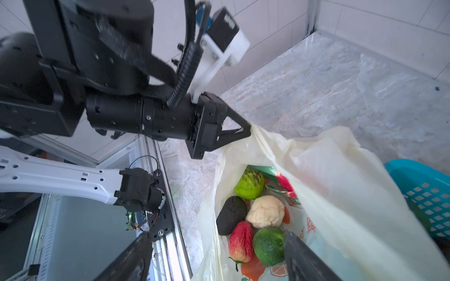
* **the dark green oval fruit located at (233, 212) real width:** 50 mm
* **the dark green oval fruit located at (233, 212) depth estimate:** 350 mm
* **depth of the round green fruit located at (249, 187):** 349 mm
